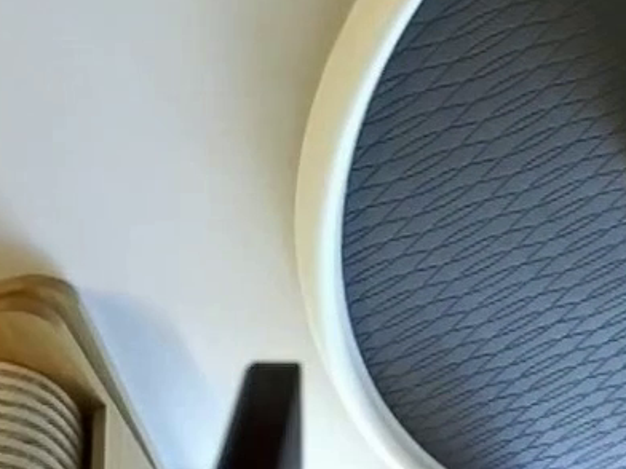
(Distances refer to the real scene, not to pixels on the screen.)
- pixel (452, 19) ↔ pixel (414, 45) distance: 2 cm
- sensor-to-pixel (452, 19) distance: 46 cm
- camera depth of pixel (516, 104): 49 cm
